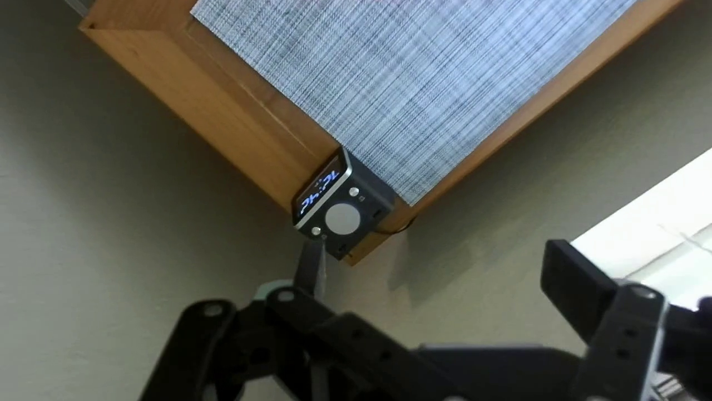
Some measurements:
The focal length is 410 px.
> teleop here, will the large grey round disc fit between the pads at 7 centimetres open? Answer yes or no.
Yes
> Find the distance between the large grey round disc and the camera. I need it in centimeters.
45.4 centimetres
